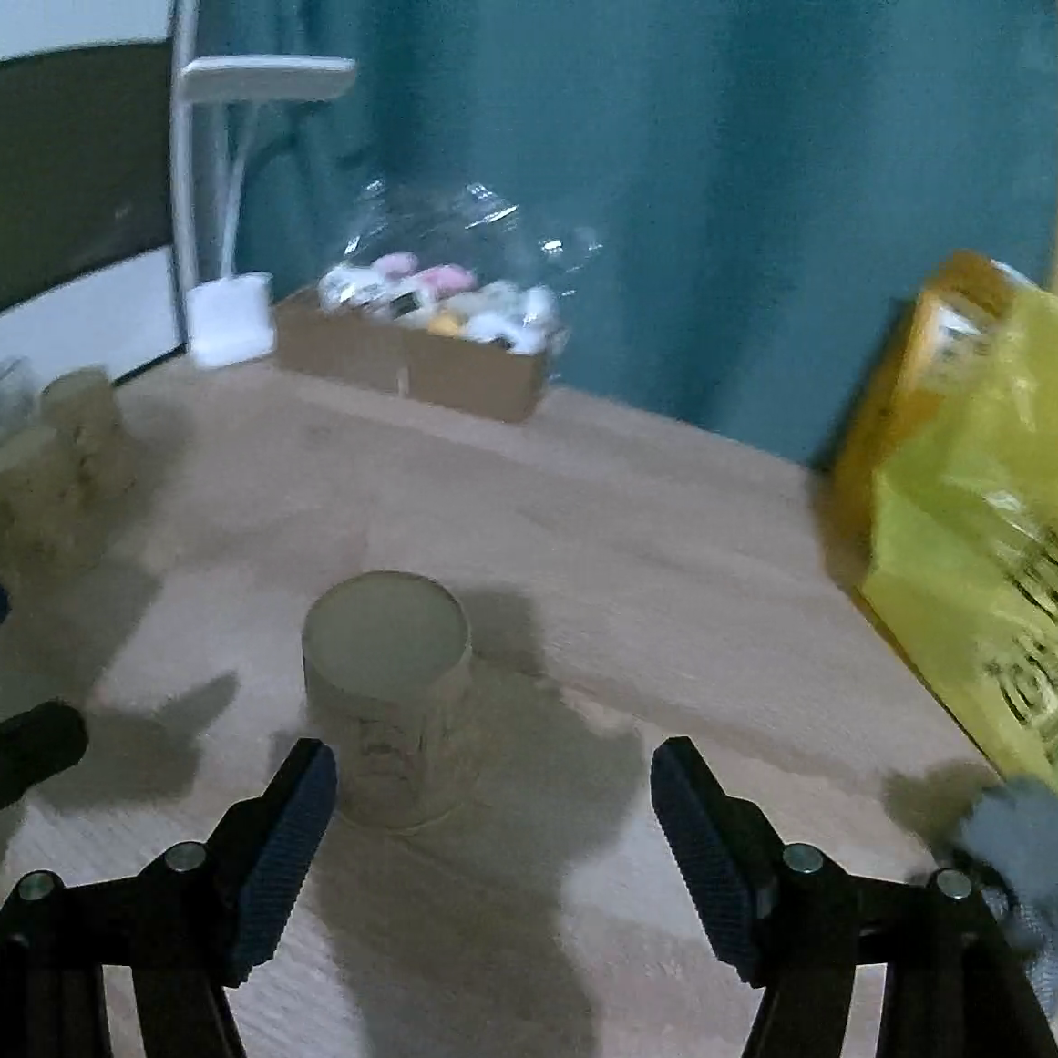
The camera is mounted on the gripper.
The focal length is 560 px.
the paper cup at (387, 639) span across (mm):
49
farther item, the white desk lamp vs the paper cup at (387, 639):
white desk lamp
